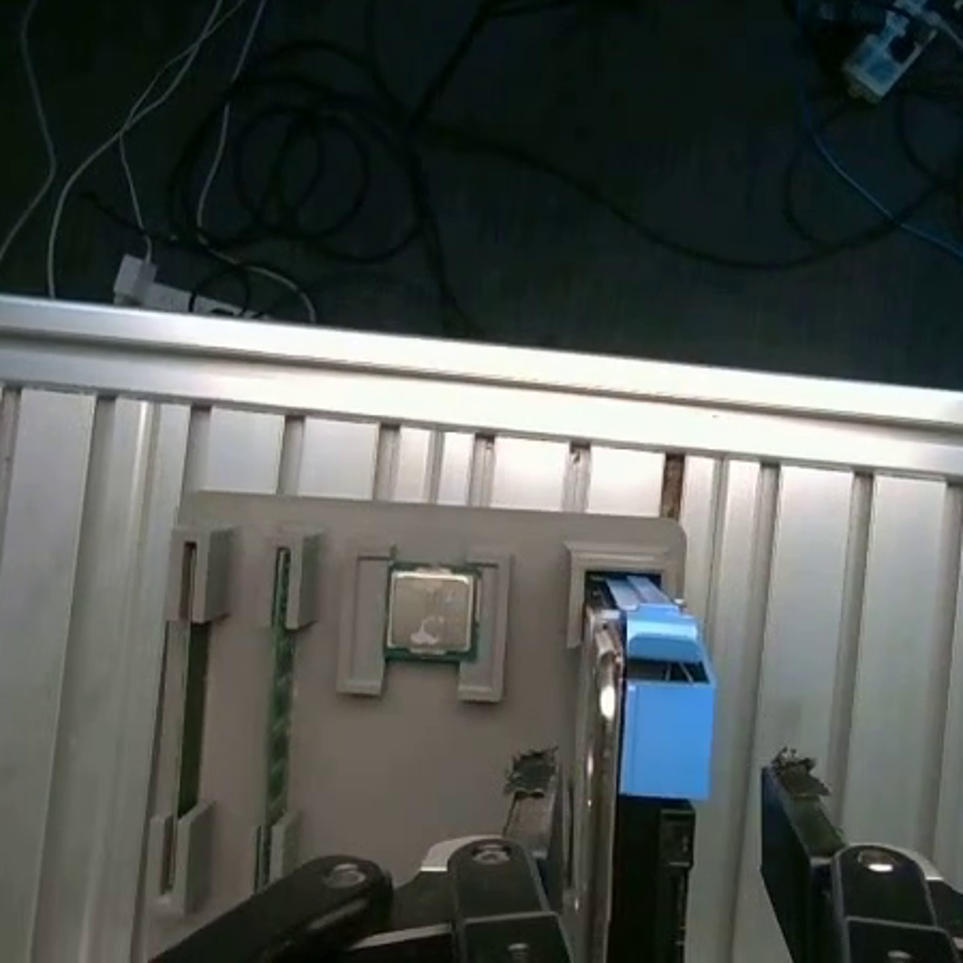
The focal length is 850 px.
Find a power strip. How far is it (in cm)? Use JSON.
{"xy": [887, 54], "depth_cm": 118.1}
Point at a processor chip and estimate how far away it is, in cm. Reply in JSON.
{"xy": [431, 615], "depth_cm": 33.0}
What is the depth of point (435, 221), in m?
1.187
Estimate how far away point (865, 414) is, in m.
0.355
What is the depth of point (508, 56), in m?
1.192
